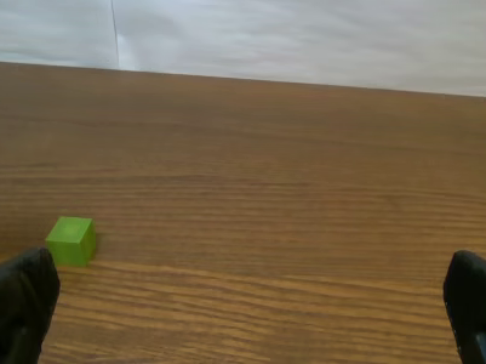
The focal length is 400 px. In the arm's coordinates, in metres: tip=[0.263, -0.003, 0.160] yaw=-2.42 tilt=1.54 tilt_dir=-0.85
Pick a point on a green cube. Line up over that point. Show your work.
Green cube: at (72, 235)
Going straight down, the gripper lands: below the image
Error right in the image ≈ -0.133 m
Error up in the image ≈ 0.157 m
Image right, in the arm's axes = (cos(yaw), sin(yaw)) = (cos(-2.42), sin(-2.42)) = (-0.751, -0.661)
Image up, in the arm's axes = (-sin(yaw), cos(yaw)) = (0.661, -0.751)
Move = error right × image right + error up × image up = -0.133 × (-0.751, -0.661) + 0.157 × (0.661, -0.751) = (0.204, -0.030) m
New position = tip + move = (0.263, -0.003) + (0.204, -0.030) = (0.467, -0.033) m
Length of the move = √(0.204² + (-0.030)²) = 0.206 m
Already lined up (within 0.02 m)? 0.206 ≥ 0.02, so no
